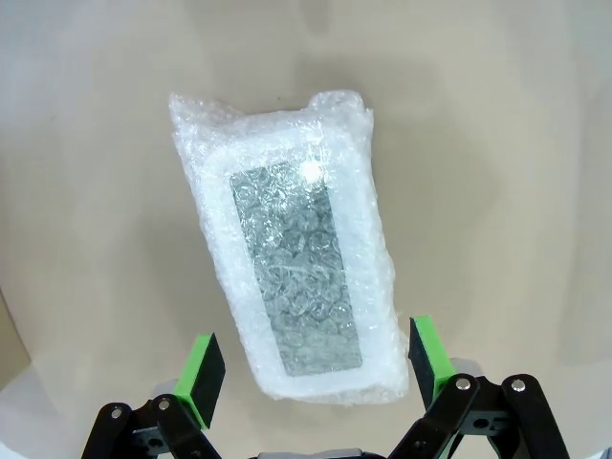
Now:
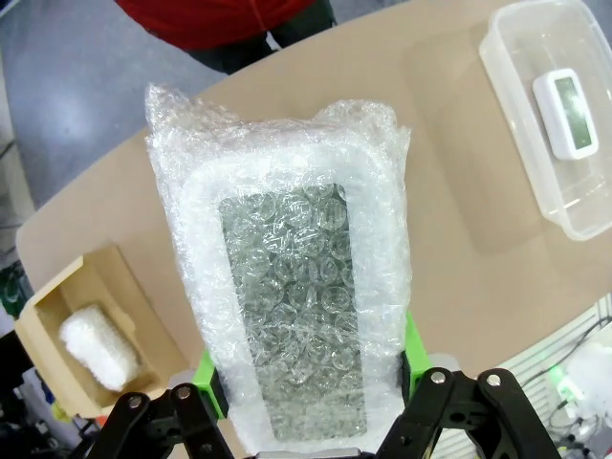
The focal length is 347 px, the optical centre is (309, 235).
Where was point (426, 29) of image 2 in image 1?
out of view
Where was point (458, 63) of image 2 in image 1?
out of view
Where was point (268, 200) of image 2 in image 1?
moved
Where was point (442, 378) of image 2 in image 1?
on the gripper
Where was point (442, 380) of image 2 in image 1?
on the gripper
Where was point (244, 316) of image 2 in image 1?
moved
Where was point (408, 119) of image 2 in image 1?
[562, 73]
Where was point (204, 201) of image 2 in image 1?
moved
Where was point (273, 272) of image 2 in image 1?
moved
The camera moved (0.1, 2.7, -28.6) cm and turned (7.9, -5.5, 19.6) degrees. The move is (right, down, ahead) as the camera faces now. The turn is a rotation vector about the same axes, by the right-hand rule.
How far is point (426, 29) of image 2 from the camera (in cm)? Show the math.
Same point in image 1: out of view, so can't triangulate
Estimated depth ≈ 42.9 cm
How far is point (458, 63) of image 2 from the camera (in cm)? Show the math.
Same point in image 1: out of view, so can't triangulate
Estimated depth ≈ 43.4 cm
